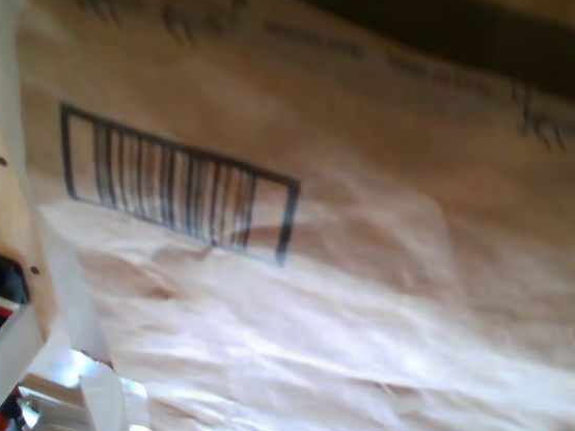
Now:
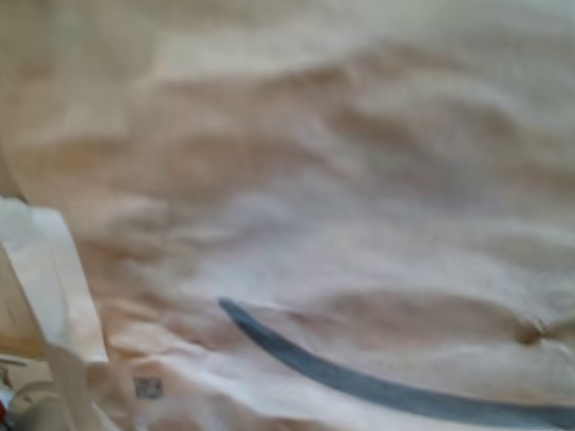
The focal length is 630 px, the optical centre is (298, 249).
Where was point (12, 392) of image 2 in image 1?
[38, 415]
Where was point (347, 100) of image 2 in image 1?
[419, 412]
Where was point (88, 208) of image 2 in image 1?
[171, 390]
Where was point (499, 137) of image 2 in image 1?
out of view
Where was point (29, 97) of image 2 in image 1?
[149, 339]
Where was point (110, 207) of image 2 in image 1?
[190, 395]
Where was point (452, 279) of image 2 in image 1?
out of view
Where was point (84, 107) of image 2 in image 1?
[194, 353]
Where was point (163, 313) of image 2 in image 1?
out of view
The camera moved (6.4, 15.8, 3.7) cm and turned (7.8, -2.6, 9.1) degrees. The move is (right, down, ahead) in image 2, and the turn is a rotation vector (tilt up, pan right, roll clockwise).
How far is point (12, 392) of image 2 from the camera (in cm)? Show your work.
Match in image 1: (38, 415)
Lens distortion: small
Without the rotation = (38, 415) rotated by (-7.8, 2.6, -9.1) degrees = (96, 546)
Shift in y = 546 - 392 = 154 px
Pixels from centre = 546 - 249 = 297 px
Depth = (focal length * move down - pixels from centre * move ahead) / shift = (630 * 15.8 - 297 * 3.7) / 154 = (9954 - 1098.9) / 154 = 8855.1 / 154 = 57.5 cm
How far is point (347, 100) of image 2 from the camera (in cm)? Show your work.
Match in image 1: (419, 412)
Lens distortion: small
Without the rotation = (419, 412) rotated by (-7.8, 2.6, -9.1) degrees = (488, 484)
Shift in y = 484 - 100 = 384 px
Pixels from centre = 484 - 249 = 235 px
Depth = (focal length * move down - pixels from centre * move ahead) / shift = (630 * 15.8 - 235 * 3.7) / 384 = (9954 - 869.5) / 384 = 9084.5 / 384 = 23.7 cm
